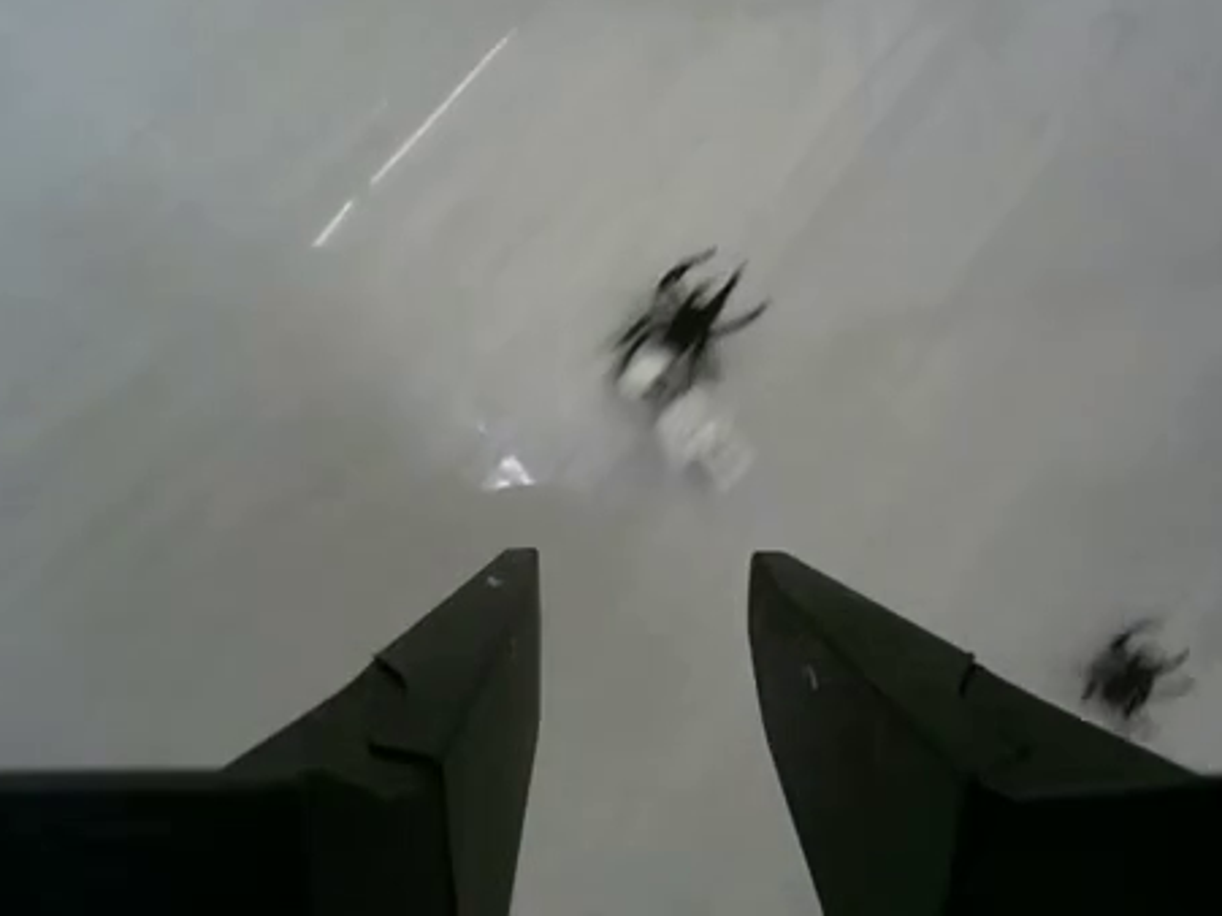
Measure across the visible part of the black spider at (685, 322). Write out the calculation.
True size ≈ 1.8 cm
Endpoints: (653, 297), (714, 346)
Size in the image = √((714 − 653)² + (346 − 297)²) = 78 px
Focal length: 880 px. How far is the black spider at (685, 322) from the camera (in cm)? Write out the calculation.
Distance from the camera = focal length × true size ÷ size in the image = 880 × 1.8 ÷ 78 = 20.3 cm
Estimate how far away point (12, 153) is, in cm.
16.2
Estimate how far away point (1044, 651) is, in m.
0.224
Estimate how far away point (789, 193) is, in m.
0.206
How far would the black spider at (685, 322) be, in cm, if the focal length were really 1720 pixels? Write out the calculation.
Distance from the camera = focal length × true size ÷ size in the image = 1720 × 1.8 ÷ 78 = 39.7 cm
